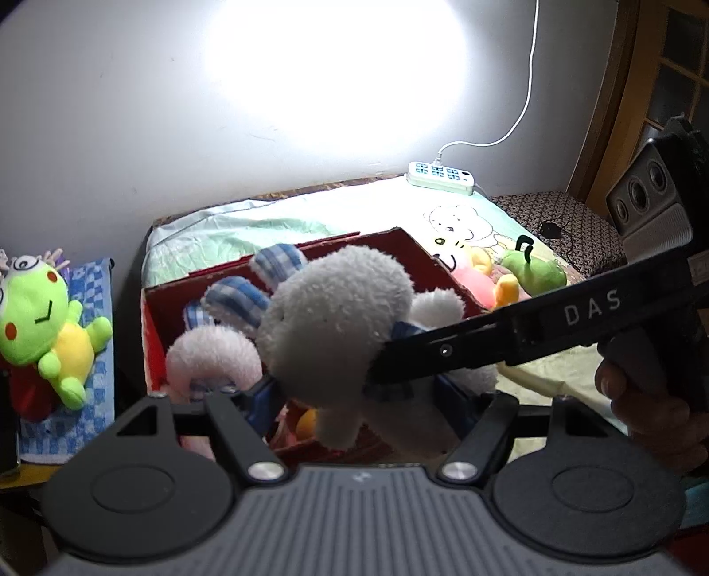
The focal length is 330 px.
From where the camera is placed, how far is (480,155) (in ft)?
3.134

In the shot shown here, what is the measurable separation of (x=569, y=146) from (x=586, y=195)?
13.27 inches

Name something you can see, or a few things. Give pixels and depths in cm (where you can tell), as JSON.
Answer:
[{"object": "green frog plush", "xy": [44, 319]}, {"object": "red cardboard box", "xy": [164, 328], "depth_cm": 28.1}, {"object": "white plush rabbit", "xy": [337, 310], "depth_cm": 11.5}, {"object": "power strip", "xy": [439, 177], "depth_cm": 76.4}, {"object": "blue checked towel", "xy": [95, 284], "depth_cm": 43.7}]

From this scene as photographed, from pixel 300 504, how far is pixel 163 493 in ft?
0.091

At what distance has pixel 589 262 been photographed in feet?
2.899

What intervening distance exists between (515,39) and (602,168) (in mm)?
933

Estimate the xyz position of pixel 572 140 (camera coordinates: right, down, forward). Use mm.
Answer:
(930, -695, 1147)

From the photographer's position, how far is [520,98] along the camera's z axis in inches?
34.05

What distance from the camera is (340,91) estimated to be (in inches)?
24.35

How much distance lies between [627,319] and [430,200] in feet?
2.243

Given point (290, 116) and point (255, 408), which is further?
point (290, 116)

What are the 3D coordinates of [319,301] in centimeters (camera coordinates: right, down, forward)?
(-1.6, 0.2, 11.5)

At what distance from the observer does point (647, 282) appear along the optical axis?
0.074m

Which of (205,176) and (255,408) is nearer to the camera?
(255,408)

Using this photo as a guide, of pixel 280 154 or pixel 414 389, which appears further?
pixel 280 154

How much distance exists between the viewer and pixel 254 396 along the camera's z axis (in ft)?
0.343

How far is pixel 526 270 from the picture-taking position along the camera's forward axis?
480 mm

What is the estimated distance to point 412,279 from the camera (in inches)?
14.94
